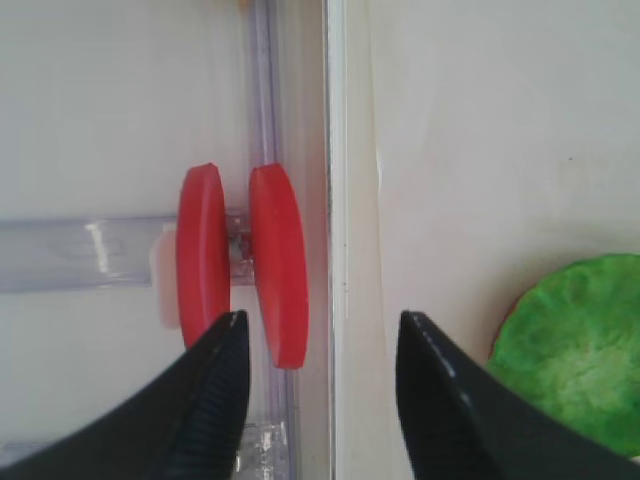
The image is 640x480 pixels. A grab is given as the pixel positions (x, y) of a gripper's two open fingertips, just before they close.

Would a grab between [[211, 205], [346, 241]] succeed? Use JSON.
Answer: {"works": false, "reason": "blocked"}

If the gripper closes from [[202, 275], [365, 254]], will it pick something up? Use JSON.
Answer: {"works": false, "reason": "blocked"}

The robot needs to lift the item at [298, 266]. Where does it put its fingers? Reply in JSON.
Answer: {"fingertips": [[250, 143], [311, 364]]}

